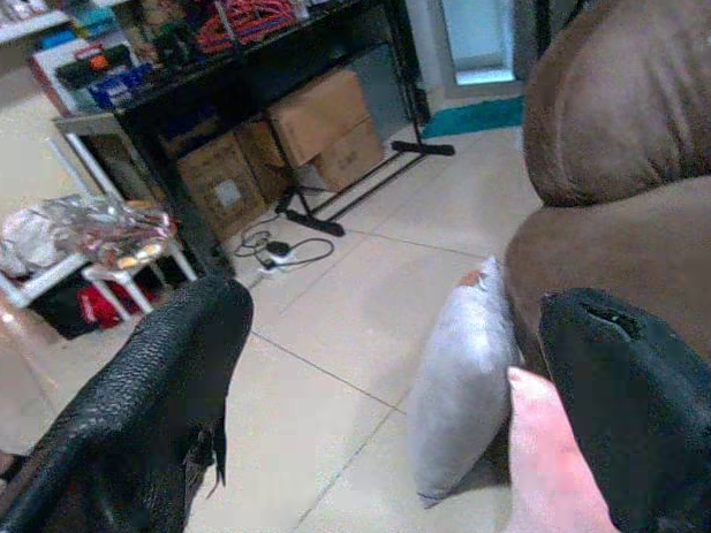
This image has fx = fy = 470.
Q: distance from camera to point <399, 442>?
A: 37 inches.
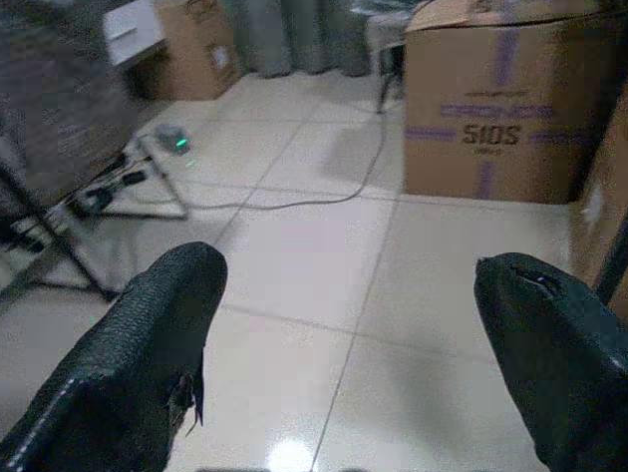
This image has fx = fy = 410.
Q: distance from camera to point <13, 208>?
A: 36 inches.
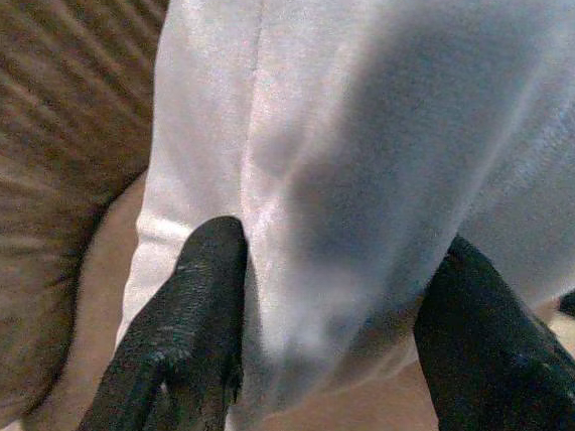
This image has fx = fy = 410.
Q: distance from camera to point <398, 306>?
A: 3 inches.
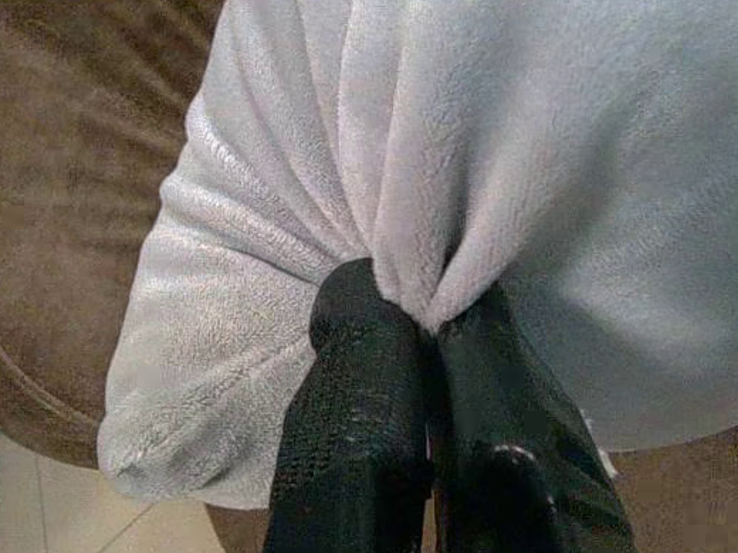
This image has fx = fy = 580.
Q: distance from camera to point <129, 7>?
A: 18 inches.
